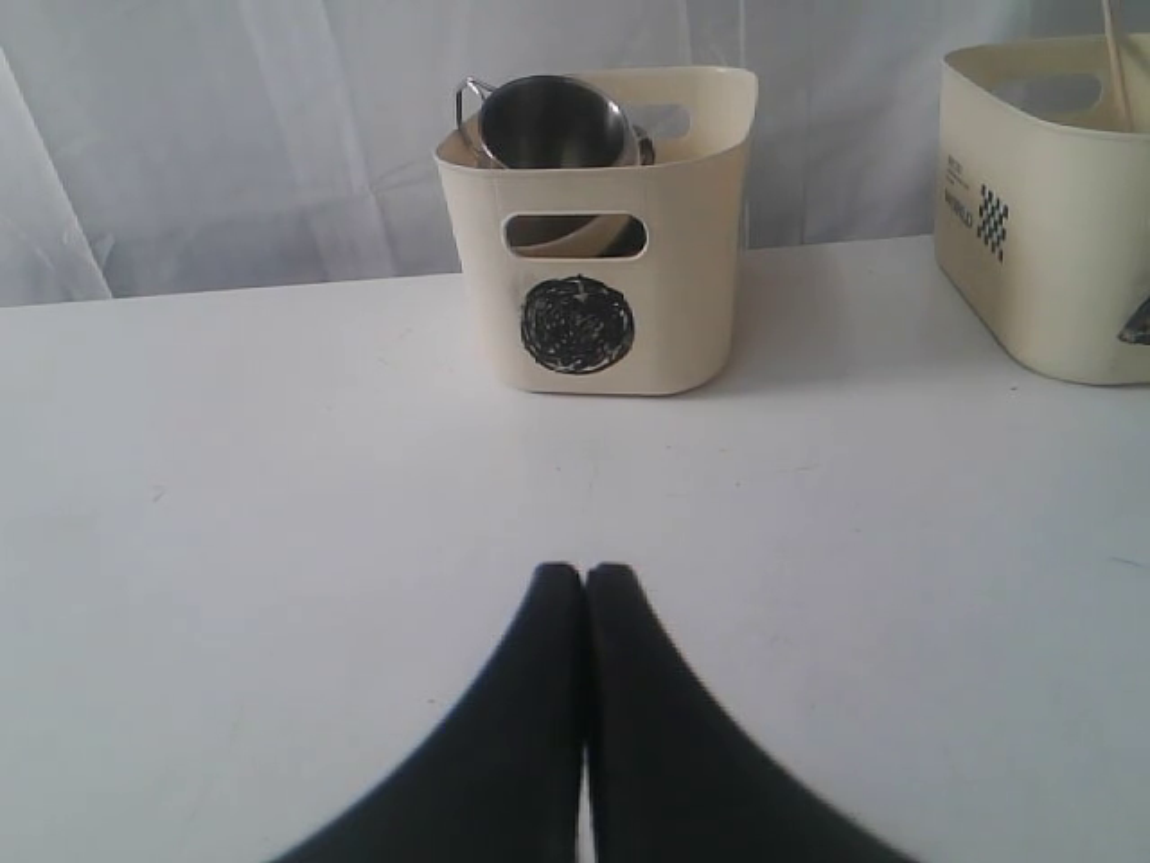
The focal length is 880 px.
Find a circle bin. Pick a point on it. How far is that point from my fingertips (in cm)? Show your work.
Where the fingertips would meet: at (584, 627), depth ≈ 12.0 cm
Circle bin: at (636, 324), depth ≈ 49.2 cm
Forward = object depth − fingertip depth = 49.2 − 12.0 = 37.2 cm
Right of the fingertips ≈ 3.5 cm
Down from the fingertips ≈ -7.0 cm
Straight-line distance = √(forward² + right² + down²) = √(37.2² + 3.5² + (-7.0)²) = 38.0 cm
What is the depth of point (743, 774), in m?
0.071
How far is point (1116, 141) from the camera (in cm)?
41.0
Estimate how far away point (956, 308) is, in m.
0.590
